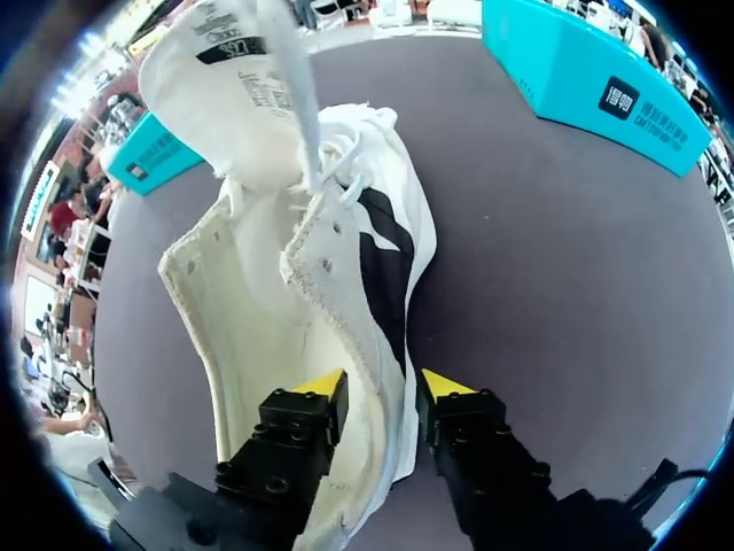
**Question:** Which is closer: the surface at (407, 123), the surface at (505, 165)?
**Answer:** surface at (505, 165)

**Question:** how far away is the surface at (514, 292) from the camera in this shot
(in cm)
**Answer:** 14.9

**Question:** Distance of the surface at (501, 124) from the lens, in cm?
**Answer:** 19.1

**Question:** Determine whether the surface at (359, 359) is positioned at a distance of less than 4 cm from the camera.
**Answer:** no

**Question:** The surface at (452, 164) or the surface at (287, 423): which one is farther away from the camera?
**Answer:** surface at (452, 164)

